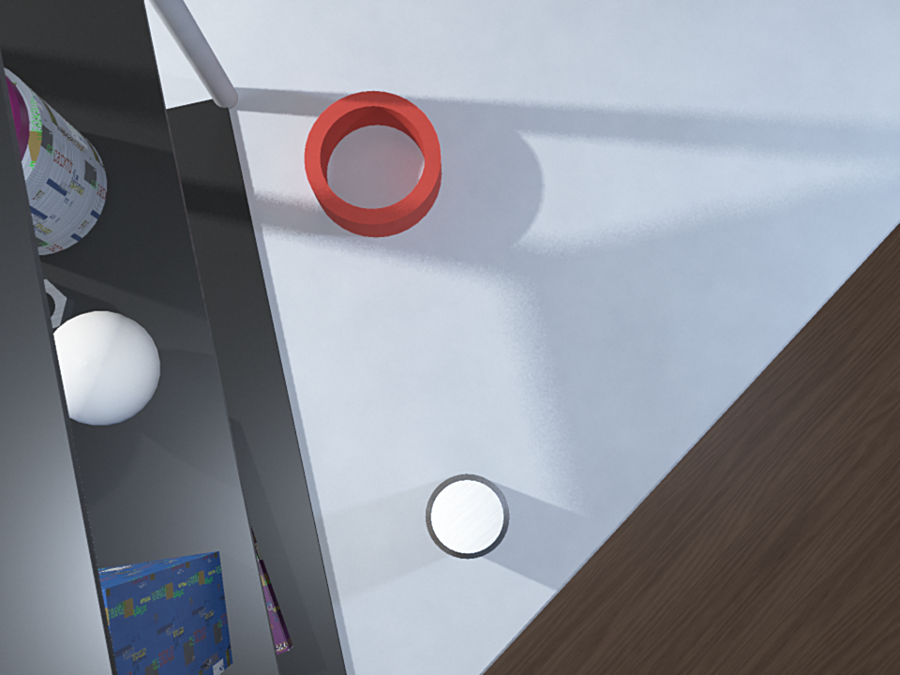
the can at (467, 516) distance to camera ... 74.5 cm.
the ball at (106, 367) depth from viewpoint ... 56.5 cm.
more distant: the point at (450, 324) or the point at (9, 547) ... The point at (450, 324).
depth of the point at (247, 388) ... 88.3 cm.
sensor-to-point at (292, 652) distance ... 86.2 cm.
